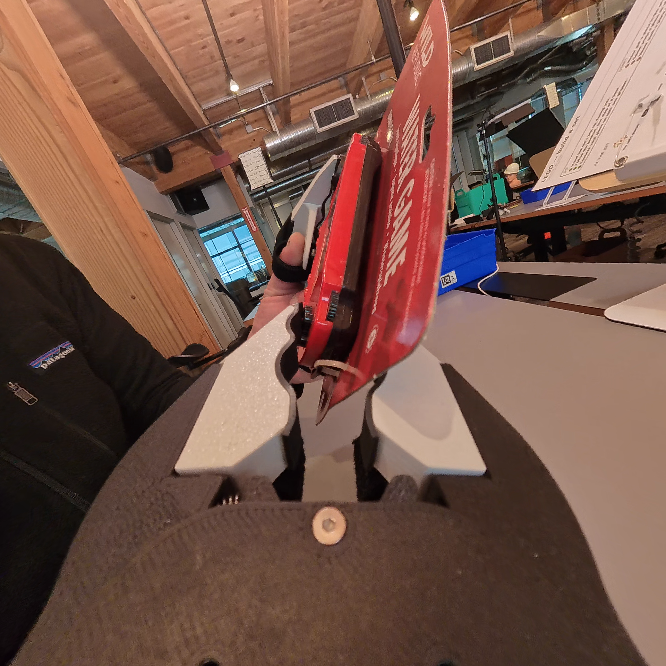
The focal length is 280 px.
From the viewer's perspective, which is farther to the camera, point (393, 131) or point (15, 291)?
point (15, 291)

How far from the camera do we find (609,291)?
0.416m

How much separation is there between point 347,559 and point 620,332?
43.8cm

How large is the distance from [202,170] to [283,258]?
562.0 cm

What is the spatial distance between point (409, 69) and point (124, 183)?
98.3 centimetres

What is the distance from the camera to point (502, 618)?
0.040m

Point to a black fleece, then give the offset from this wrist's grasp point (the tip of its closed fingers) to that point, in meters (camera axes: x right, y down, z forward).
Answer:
[54, 396], offset (-0.286, 0.080, 0.134)

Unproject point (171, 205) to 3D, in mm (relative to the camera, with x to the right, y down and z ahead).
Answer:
(-2881, -2264, 4975)

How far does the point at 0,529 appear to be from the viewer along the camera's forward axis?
0.710 feet

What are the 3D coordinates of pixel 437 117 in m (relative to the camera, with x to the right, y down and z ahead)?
(0.034, -0.070, 0.091)

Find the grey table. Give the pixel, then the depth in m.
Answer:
(540, 396), 0.285 m

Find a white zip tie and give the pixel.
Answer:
(342, 364)

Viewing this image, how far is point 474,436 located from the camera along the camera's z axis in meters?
0.070

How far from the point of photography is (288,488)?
0.286 m

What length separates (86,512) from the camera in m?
0.260

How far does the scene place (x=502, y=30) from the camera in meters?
4.406

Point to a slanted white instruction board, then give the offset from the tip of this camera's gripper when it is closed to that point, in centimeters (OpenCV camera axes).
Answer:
(612, 108), offset (35.8, -27.3, 20.5)

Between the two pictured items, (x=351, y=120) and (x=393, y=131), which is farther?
(x=351, y=120)

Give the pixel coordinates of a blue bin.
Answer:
(468, 256)

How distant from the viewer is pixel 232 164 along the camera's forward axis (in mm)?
4839

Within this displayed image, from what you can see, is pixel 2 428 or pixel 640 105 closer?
pixel 2 428

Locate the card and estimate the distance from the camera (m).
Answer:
(407, 223), 0.092 m

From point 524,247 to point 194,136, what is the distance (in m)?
4.931
